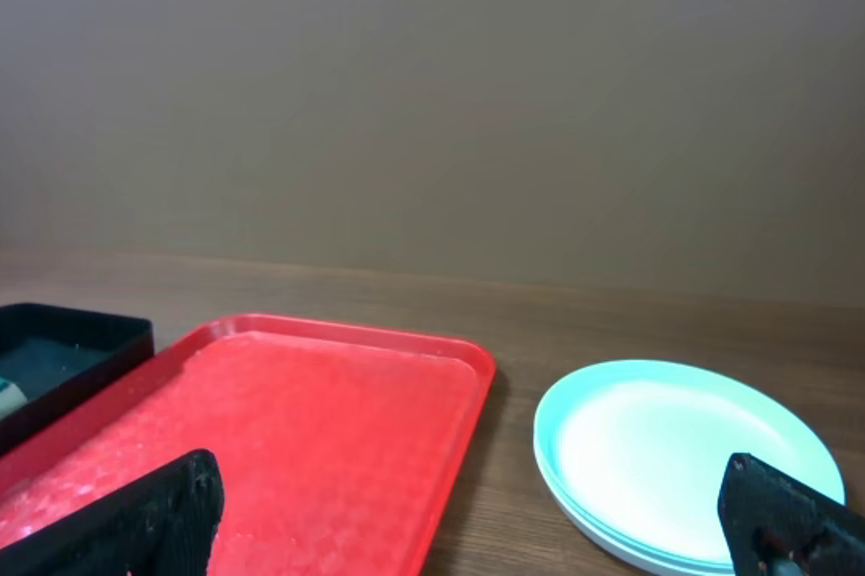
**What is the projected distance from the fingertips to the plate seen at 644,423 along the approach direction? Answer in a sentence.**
The approach-axis offset between the TCP and the plate seen at 644,423 is 23.3 cm.

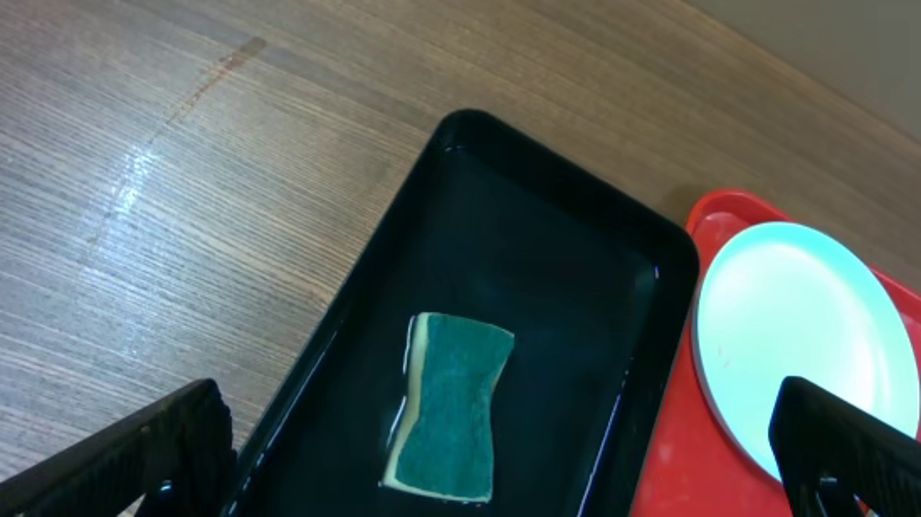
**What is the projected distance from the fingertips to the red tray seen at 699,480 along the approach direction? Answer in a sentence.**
The approach-axis offset between the TCP and the red tray seen at 699,480 is 15.9 cm.

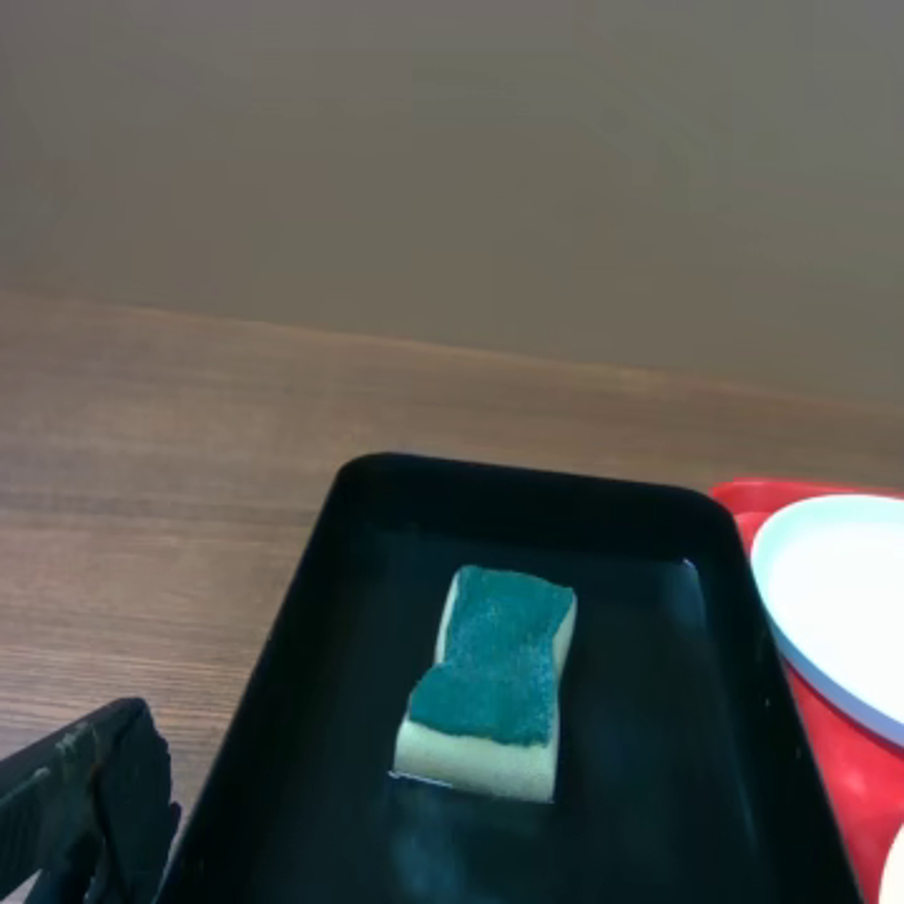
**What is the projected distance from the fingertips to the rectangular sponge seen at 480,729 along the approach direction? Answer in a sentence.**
The approach-axis offset between the TCP and the rectangular sponge seen at 480,729 is 13.1 cm.

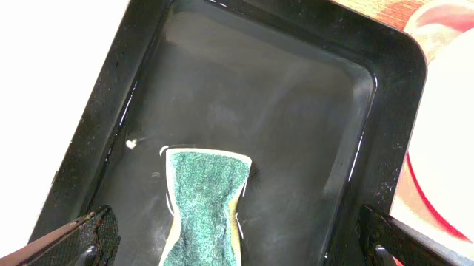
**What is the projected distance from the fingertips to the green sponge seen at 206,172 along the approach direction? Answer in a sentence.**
The approach-axis offset between the TCP and the green sponge seen at 206,172 is 5.0 cm.

